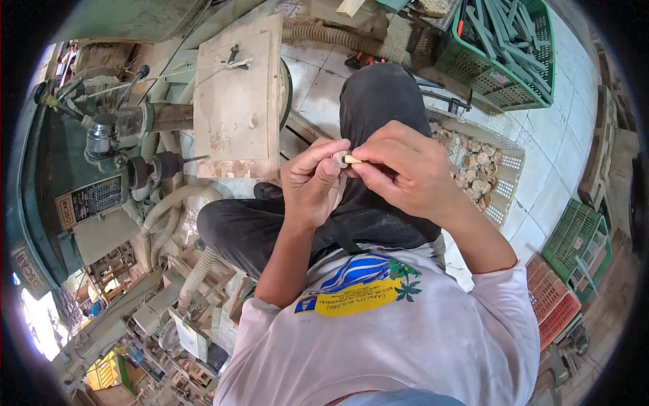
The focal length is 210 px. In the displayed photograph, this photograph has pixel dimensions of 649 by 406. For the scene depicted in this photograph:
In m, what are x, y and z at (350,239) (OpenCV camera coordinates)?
(0.043, 0.060, 0.381)

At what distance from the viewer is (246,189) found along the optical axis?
1.029 meters

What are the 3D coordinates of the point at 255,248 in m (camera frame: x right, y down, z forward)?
(-0.169, 0.097, 0.463)

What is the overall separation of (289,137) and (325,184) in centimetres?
66.7

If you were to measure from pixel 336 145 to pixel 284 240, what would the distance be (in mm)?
156

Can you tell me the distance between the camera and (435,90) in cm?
66.6

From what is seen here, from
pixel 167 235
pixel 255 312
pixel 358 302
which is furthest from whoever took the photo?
pixel 167 235

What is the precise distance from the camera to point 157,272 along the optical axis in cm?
151.6

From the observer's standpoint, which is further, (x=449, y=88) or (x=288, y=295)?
(x=449, y=88)

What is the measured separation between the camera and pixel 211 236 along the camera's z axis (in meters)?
0.471

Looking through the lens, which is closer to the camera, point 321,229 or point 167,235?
point 321,229

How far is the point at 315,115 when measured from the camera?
0.816m

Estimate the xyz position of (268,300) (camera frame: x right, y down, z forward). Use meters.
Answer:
(-0.112, 0.176, 0.355)

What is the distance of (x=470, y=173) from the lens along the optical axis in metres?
0.709

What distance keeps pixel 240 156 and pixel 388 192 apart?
1.078 feet

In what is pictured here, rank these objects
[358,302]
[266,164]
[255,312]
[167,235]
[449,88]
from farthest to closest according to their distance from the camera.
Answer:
[167,235] → [449,88] → [266,164] → [255,312] → [358,302]

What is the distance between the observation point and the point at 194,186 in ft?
3.623

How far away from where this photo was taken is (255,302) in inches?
13.35

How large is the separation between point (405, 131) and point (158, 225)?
182.1cm

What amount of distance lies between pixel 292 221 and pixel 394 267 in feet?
0.546

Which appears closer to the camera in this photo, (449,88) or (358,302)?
(358,302)

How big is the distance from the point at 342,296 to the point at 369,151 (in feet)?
0.703

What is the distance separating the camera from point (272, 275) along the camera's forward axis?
1.079ft
